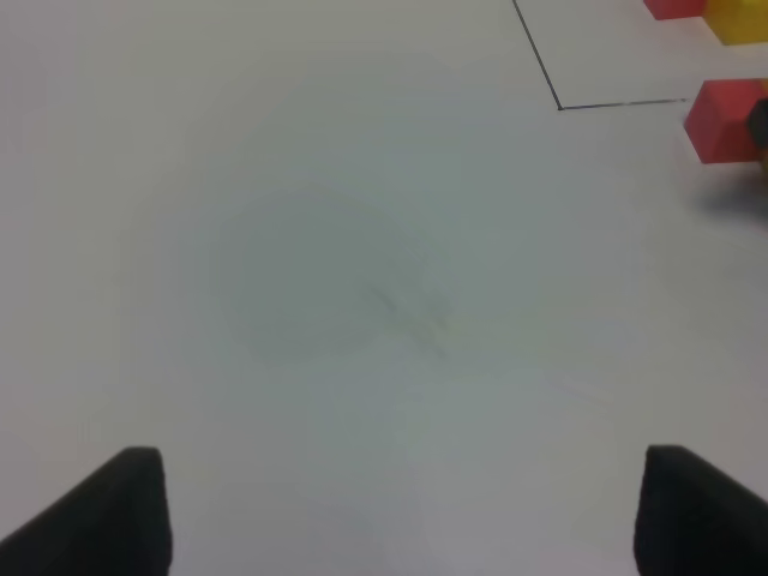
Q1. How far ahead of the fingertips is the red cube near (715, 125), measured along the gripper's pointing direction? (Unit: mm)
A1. The forward distance from the fingertips along the approach axis to the red cube near (715, 125) is 378 mm.

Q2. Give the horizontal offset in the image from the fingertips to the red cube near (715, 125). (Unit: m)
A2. In the left-right direction, the red cube near (715, 125) is displaced from the claw by 0.210 m to the right.

